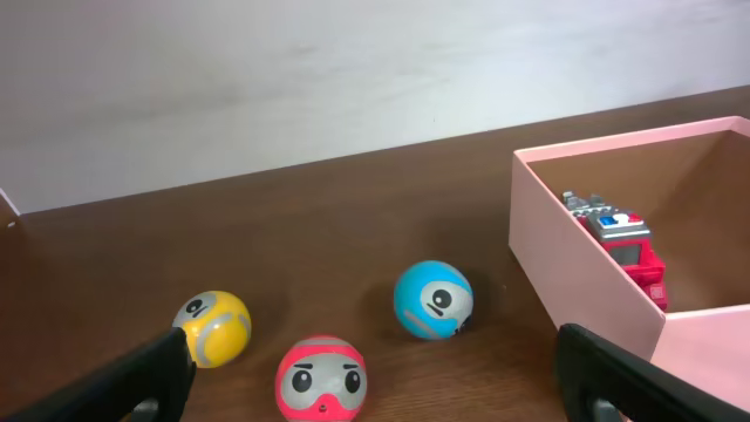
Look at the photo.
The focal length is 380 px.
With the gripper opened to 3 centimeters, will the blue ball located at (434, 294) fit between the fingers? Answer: nope
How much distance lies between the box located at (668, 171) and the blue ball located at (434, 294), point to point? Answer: 24.6 centimeters
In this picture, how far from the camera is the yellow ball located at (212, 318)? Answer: 27.6 centimeters
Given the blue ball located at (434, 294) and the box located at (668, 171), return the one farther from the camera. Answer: the box
